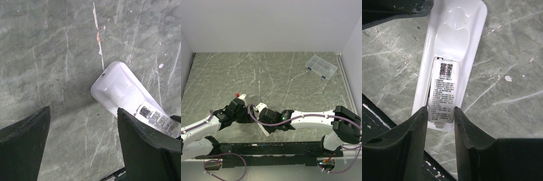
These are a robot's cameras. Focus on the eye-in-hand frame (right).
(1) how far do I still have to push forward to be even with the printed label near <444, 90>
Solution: ~0.013m.
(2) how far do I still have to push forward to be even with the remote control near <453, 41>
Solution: ~0.044m.
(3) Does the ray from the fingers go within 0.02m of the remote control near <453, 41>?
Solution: No.
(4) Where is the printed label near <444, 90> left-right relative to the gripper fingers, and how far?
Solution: 0.004m right.
